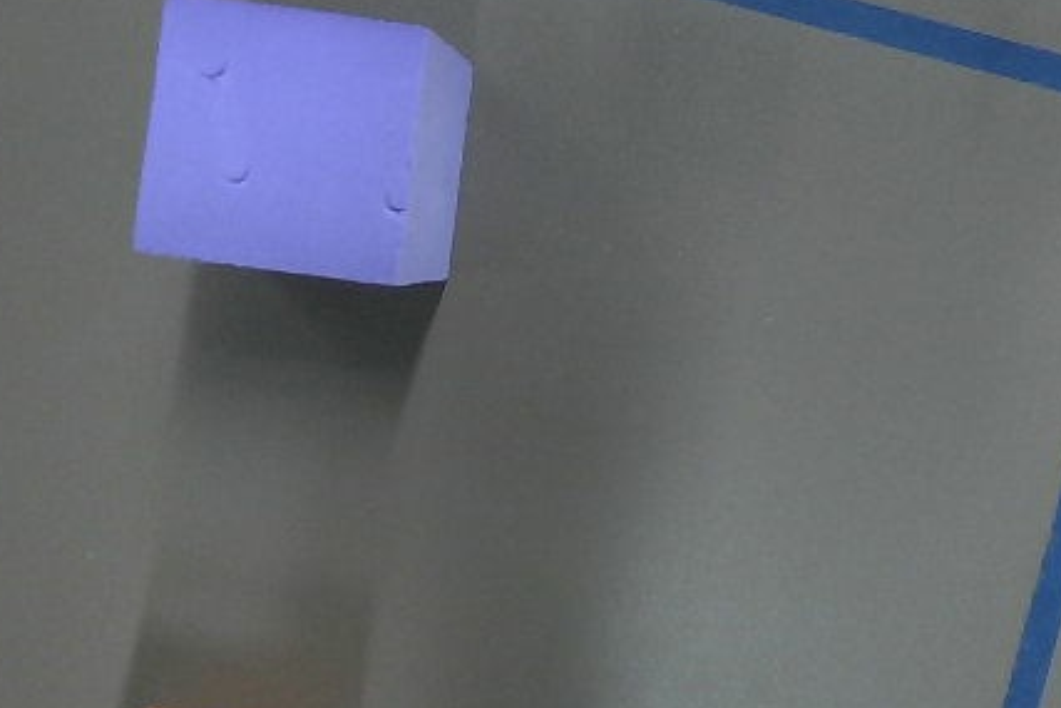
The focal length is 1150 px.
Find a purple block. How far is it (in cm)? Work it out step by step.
Location: (306, 130)
Endpoints: (288, 272), (323, 13)
Size in pixels = √((323 - 288)² + (272 - 13)²) = 261 px
Actual size ≈ 6.0 cm
Distance = focal length · actual size / size in pixels = 1150 · 6.0 / 261 = 26.4 cm
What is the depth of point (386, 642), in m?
0.33
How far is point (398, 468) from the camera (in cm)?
32.5
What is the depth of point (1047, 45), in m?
0.33
